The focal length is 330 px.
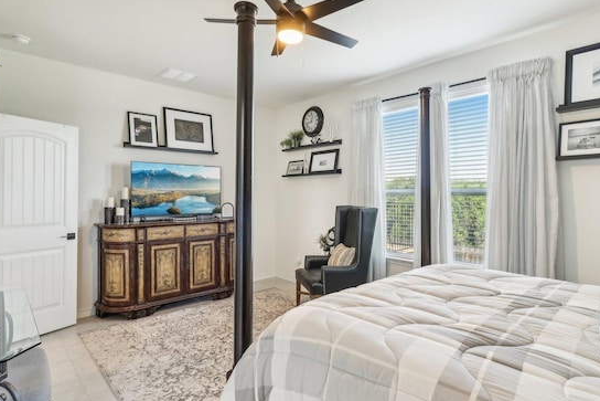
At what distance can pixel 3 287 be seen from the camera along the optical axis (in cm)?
234

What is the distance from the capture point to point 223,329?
130 inches

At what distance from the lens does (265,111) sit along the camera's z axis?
5.38 meters

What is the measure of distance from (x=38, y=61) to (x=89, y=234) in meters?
1.86

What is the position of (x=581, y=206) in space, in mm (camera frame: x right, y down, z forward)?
(2221, 43, 2461)

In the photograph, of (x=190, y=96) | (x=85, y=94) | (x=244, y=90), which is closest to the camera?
(x=244, y=90)

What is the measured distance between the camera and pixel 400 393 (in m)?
0.99

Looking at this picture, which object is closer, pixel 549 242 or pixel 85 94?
pixel 549 242

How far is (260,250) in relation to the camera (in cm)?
539

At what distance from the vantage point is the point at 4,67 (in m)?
3.38

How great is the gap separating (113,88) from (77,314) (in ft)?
8.38

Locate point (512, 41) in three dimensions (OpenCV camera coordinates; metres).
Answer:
(1.89, -1.41, 2.81)

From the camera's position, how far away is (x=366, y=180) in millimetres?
3939

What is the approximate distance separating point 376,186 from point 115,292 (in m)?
3.09

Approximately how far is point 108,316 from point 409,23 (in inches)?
164

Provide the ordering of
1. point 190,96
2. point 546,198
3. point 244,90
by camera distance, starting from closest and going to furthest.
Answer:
1. point 244,90
2. point 546,198
3. point 190,96

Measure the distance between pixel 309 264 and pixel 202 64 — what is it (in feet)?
8.25

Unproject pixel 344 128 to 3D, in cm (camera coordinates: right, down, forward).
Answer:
(60, -95, 434)

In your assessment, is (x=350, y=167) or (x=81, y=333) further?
(x=350, y=167)

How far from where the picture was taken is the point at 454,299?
1607mm

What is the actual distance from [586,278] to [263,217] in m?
4.10

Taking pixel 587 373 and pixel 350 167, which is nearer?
pixel 587 373

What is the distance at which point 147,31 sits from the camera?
2.88m
